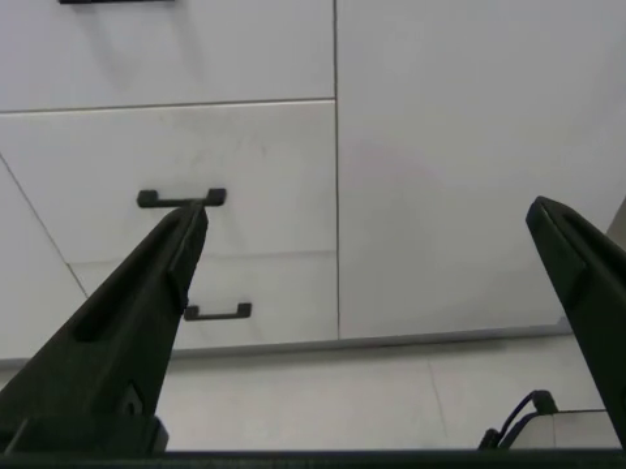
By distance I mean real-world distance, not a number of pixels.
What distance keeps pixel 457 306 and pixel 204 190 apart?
0.434 m

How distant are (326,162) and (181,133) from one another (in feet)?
0.537

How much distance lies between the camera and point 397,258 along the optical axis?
0.605 m

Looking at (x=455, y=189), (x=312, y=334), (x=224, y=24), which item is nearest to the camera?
(x=224, y=24)

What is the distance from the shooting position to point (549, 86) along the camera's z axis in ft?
1.479

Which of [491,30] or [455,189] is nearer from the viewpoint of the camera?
[491,30]

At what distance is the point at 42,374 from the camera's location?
7.4cm

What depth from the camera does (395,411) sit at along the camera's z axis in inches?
28.88

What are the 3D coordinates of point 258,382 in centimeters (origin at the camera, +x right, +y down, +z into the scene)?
(-9.6, 27.1, 78.1)

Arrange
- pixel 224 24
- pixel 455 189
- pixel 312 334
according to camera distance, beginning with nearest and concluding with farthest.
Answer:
pixel 224 24 < pixel 455 189 < pixel 312 334

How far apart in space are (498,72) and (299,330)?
47.5 centimetres

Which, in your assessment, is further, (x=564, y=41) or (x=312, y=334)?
(x=312, y=334)

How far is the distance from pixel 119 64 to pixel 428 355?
26.96 inches

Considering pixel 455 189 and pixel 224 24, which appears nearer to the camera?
pixel 224 24

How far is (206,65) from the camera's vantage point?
43.3 cm

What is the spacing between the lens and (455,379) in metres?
0.766

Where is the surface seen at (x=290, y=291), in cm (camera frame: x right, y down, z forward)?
(-3.2, 8.6, 64.0)

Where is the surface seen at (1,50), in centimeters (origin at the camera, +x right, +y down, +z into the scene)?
(-29.6, -17.6, 42.8)

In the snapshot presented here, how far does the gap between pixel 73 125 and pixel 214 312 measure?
1.056 ft

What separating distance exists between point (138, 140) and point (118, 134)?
0.071 ft

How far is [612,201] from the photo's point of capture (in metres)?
0.553

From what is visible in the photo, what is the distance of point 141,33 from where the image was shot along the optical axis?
415mm

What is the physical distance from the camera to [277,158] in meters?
0.497
